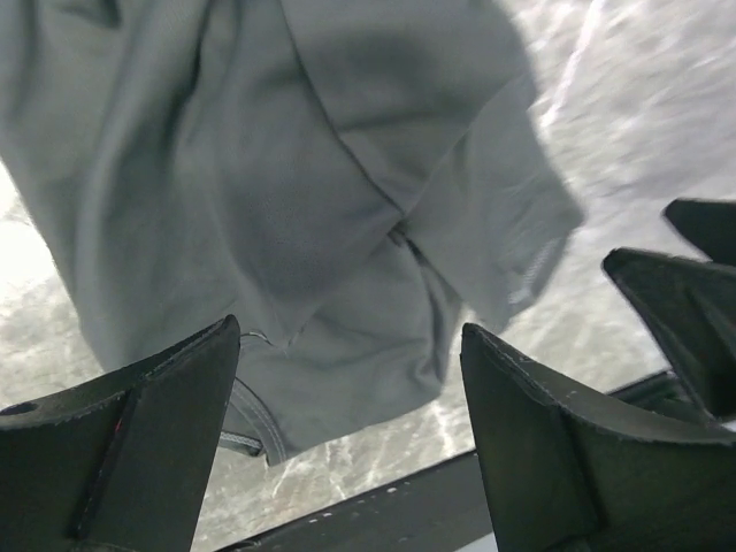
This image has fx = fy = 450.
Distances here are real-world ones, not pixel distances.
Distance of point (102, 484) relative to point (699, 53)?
15.3 inches

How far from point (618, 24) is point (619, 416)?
10.7 inches

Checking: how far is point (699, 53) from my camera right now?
11.6 inches

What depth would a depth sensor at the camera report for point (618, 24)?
10.2 inches

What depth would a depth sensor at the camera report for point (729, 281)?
6.7 inches

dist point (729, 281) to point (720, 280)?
0.1 inches

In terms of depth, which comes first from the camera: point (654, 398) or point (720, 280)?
point (720, 280)

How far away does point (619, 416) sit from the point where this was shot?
2.9 inches

